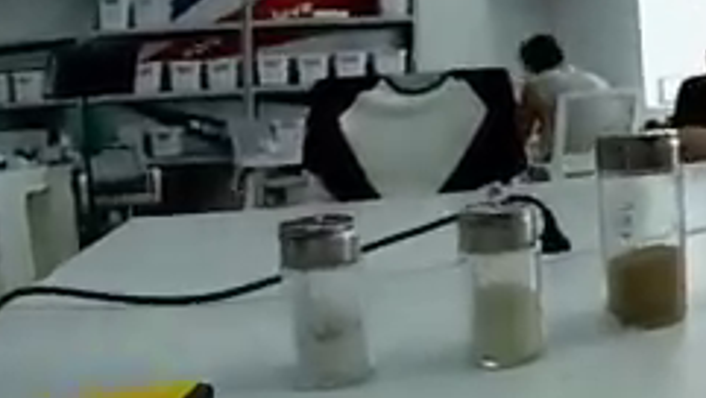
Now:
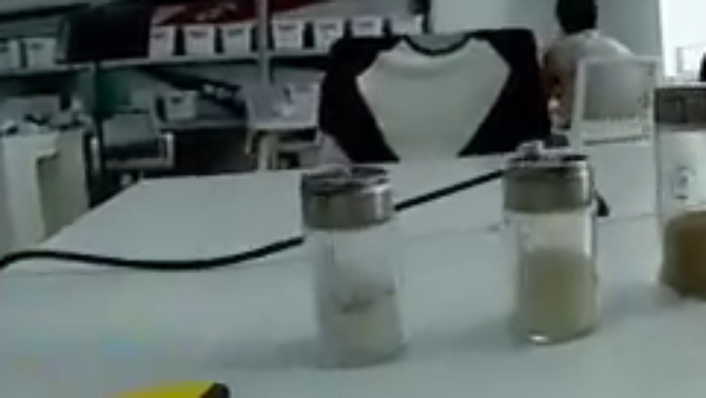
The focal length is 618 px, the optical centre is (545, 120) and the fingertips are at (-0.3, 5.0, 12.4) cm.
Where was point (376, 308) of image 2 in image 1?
[346, 338]
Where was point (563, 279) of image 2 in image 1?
[512, 311]
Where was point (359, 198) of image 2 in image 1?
[330, 242]
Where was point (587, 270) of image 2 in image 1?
[532, 303]
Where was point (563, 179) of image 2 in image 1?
[509, 224]
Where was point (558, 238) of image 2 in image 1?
[508, 275]
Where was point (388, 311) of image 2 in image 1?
[356, 341]
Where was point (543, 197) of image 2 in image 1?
[492, 240]
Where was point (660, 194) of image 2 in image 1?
[604, 233]
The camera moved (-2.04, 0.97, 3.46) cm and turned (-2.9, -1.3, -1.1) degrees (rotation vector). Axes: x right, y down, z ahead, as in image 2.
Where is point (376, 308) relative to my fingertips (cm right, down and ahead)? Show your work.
Same point in image 1: (346, 338)
Lens distortion: too large to triangulate
Depth by eye ≈ 26.1 cm
Right of the camera ≈ -7.6 cm
Down from the camera ≈ 8.4 cm
From the fingertips = (right, down, depth) − fingertips = (-7.6, 8.4, 26.1) − (-0.3, 5.0, 12.4) = (-7.3, 3.4, 13.7) cm
Between the fingers? no
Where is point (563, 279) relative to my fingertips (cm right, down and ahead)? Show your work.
Same point in image 1: (512, 311)
Lens distortion: small
Without the rotation = (512, 311) rotated by (2.9, 1.3, 1.1) degrees = (523, 277)
Disparity in x = 523 − 563 = -40 px
Pixels from centre = 523 − 545 = -22 px
Depth = (focal length × move right − pixels from centre × move ahead) ÷ disparity = (618 × (-2.04) − (-22) × 3.46) ÷ (-40) = (-1260.72 − (-76.12)) ÷ (-40) = -1184.6 ÷ (-40) = 29.6 cm
Right of the camera ≈ 0.9 cm
Down from the camera ≈ 7.8 cm
From the fingertips = (right, down, depth) − fingertips = (0.9, 7.8, 29.6) − (-0.3, 5.0, 12.4) = (1.2, 2.8, 17.2) cm
Between the fingers? no
